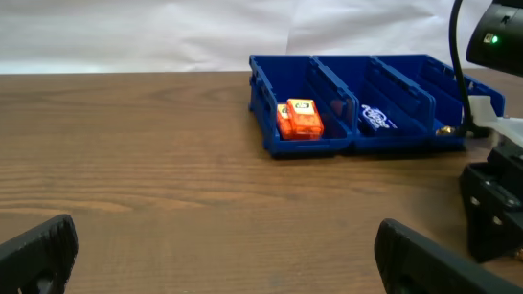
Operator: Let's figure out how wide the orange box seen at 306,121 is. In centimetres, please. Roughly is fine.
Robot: The physical width of the orange box seen at 306,121 comes out to 4 centimetres.
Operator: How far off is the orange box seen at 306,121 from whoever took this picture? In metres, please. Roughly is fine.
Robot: From the viewpoint of this photo, the orange box seen at 306,121 is 0.39 metres away.
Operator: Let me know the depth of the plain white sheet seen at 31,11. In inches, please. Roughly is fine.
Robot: Along the camera's viewing axis, the plain white sheet seen at 31,11 is 21 inches out.
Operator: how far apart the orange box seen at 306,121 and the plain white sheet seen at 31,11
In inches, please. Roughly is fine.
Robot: The actual distance between the orange box seen at 306,121 and the plain white sheet seen at 31,11 is close to 19 inches.
